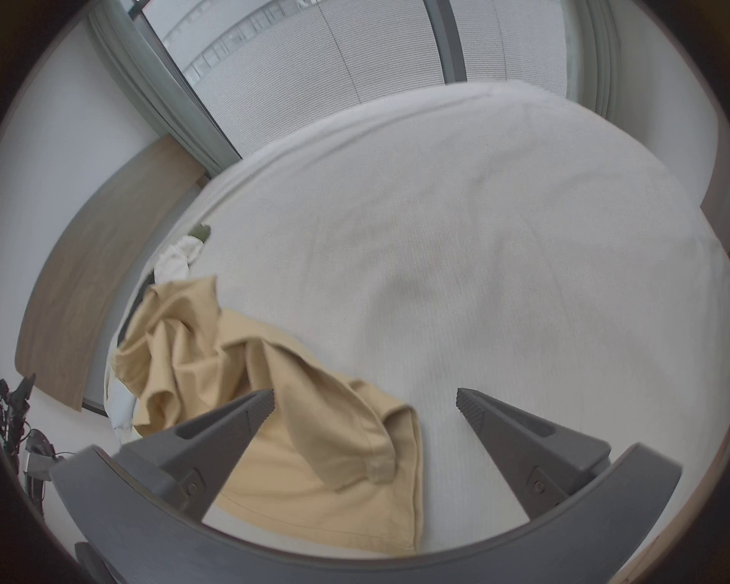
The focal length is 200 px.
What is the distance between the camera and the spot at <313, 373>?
Roughly 11.4 cm from the viewpoint.

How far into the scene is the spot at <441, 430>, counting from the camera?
Close to 10.0 cm.

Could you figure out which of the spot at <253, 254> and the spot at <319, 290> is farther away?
The spot at <253, 254> is deeper.

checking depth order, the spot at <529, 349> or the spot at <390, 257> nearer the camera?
The spot at <529, 349>.

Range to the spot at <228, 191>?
Close to 53.8 cm.

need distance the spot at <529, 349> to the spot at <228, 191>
It comes to 80.8 cm.

